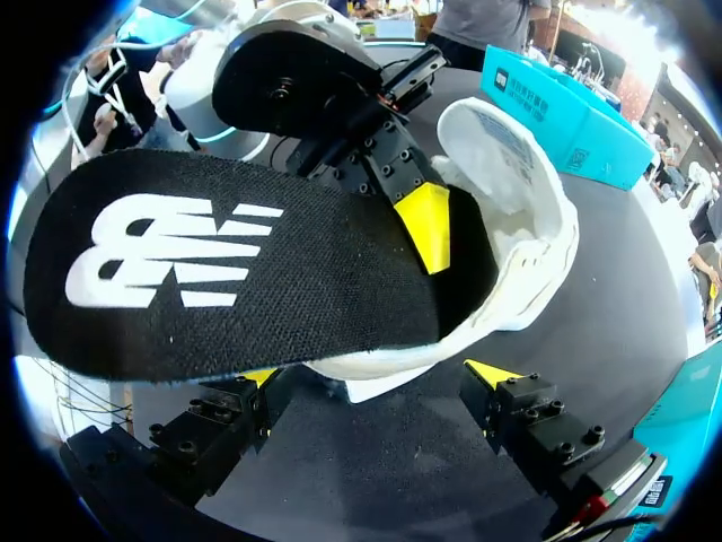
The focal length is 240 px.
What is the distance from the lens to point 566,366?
0.17 meters

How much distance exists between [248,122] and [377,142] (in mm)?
72

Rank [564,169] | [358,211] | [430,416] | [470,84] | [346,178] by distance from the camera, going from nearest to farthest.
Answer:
[358,211]
[346,178]
[430,416]
[564,169]
[470,84]

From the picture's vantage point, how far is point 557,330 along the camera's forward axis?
0.18 m

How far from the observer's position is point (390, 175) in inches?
4.02

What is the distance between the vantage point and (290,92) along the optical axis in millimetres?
85

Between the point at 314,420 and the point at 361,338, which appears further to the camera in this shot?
the point at 314,420

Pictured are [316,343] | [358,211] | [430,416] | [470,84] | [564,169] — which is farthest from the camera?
[470,84]

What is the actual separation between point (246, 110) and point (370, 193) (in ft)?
0.27

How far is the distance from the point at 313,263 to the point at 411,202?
0.183ft

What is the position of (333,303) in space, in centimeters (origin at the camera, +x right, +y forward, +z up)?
(-1.1, 6.1, -0.7)

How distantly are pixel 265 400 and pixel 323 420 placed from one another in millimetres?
111

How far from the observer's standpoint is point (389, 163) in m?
0.10

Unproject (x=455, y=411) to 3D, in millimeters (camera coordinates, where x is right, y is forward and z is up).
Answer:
(62, 160, -106)

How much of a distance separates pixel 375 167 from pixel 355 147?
0.067 ft

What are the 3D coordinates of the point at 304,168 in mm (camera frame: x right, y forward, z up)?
(-47, 135, 69)

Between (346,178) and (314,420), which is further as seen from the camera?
(314,420)

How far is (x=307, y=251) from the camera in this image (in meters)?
0.06

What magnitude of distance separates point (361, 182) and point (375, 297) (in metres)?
0.07

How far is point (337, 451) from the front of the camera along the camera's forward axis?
0.490ft

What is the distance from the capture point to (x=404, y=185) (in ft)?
0.32

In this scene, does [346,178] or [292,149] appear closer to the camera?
[346,178]

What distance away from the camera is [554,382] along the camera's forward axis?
0.16m
